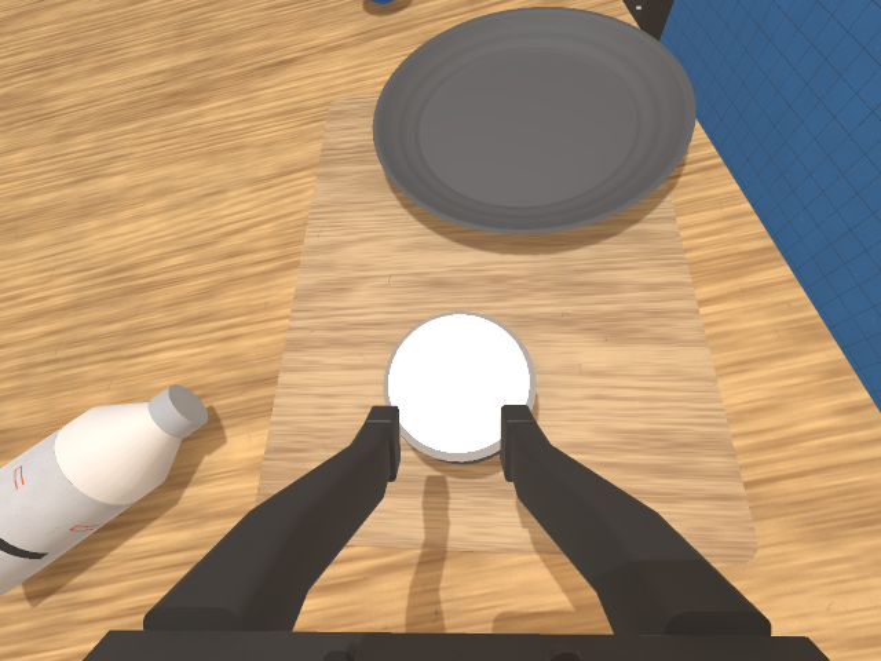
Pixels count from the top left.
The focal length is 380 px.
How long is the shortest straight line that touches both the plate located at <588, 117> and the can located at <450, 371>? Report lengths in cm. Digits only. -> 6.5
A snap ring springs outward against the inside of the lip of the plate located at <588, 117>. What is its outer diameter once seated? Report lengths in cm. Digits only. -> 23.7
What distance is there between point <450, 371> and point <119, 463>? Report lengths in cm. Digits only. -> 18.4
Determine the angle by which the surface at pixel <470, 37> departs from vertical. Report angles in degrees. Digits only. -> 64
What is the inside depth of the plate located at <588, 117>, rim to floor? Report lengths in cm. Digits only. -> 1.5
